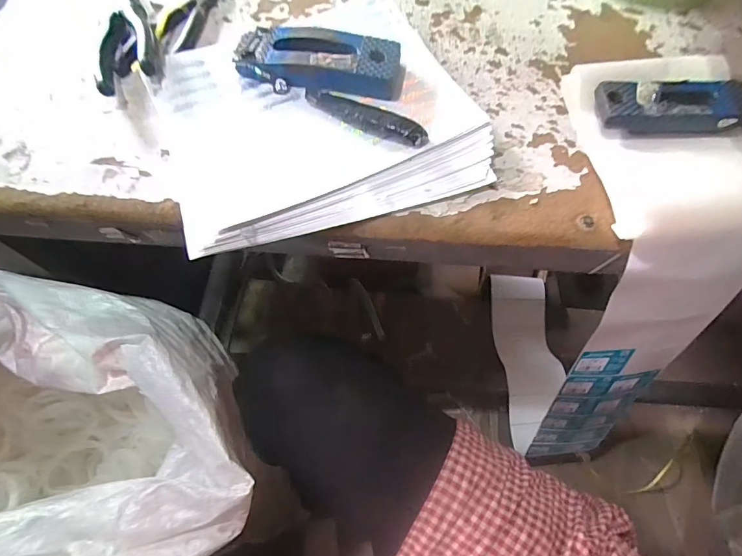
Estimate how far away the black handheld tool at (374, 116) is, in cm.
36.0
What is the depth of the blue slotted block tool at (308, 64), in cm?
37.6
